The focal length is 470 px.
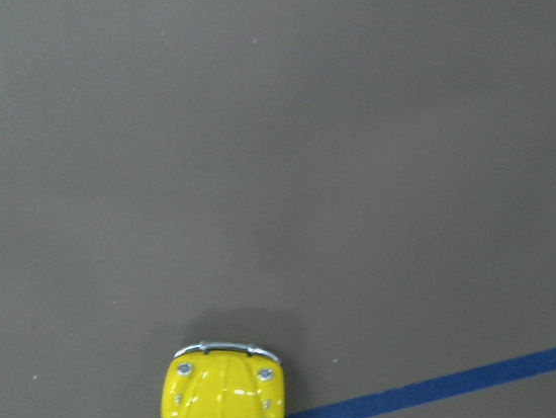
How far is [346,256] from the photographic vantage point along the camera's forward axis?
0.206 meters

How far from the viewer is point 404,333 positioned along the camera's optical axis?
208 mm

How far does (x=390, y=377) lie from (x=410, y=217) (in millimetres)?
72

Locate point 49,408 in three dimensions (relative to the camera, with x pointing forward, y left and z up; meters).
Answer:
(0.200, 0.099, -0.086)

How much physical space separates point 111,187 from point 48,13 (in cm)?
7.6

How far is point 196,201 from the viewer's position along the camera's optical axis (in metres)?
0.201

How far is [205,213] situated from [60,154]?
0.213 ft

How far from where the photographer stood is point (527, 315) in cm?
21.1

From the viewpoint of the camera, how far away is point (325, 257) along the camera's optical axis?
20.5 cm

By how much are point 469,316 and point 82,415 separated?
176 mm

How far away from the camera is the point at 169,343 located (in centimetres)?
20.2

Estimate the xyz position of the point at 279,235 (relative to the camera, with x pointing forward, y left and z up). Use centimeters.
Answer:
(20.4, -0.1, -1.1)

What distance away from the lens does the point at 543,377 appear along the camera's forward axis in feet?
0.696

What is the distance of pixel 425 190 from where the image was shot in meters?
0.207

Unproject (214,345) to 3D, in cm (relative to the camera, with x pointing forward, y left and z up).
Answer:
(19.7, 2.7, -5.8)

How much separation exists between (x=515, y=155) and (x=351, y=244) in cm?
8.3

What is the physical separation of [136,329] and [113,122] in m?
0.088

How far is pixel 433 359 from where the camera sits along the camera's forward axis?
0.209 meters
